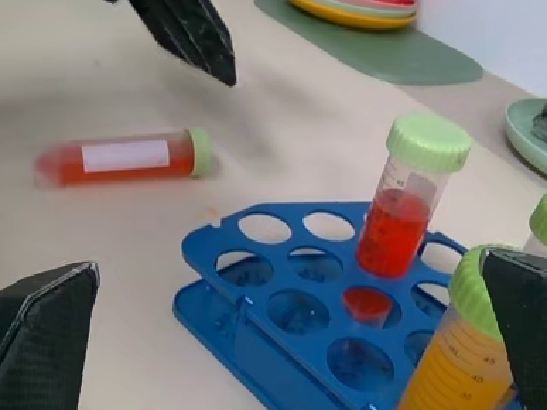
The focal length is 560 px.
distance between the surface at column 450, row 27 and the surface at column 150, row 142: 56 centimeters
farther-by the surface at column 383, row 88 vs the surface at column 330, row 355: 39 centimeters
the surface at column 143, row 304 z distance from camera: 29 centimeters
